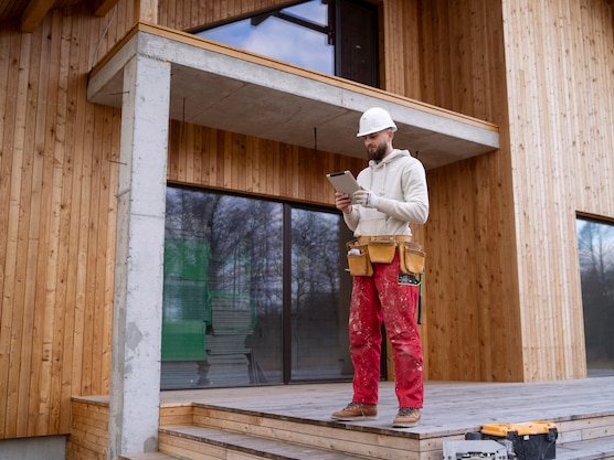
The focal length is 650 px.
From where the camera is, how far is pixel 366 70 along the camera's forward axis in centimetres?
807

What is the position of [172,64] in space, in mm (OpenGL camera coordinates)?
(-1039, 1283, -5077)

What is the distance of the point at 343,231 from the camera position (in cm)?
775

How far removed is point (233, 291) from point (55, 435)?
6.91ft

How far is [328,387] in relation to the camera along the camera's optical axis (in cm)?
648

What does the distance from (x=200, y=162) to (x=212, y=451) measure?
343 centimetres

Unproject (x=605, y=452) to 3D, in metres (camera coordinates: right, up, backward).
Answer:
(1.55, -1.16, -3.37)

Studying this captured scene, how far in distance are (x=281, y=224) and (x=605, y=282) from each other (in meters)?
4.39

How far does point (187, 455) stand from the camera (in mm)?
4068

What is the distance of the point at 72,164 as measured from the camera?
5.86 meters

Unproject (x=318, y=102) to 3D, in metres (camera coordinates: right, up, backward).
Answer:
(0.11, 1.18, -6.01)

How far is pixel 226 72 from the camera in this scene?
17.6 ft

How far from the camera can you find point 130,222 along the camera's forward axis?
4.45m

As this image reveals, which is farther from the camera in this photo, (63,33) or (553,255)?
(553,255)

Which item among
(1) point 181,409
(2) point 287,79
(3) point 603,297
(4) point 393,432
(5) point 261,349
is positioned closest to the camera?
(4) point 393,432

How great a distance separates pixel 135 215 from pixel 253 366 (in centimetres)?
276

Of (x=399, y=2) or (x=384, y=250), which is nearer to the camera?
(x=384, y=250)

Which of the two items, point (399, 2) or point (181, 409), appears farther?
point (399, 2)

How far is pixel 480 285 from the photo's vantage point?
7.50 m

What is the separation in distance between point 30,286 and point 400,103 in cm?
386

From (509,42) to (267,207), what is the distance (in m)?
3.44

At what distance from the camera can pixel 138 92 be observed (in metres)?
4.69

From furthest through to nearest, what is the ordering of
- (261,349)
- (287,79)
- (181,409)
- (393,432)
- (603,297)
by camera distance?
(603,297) → (261,349) → (287,79) → (181,409) → (393,432)
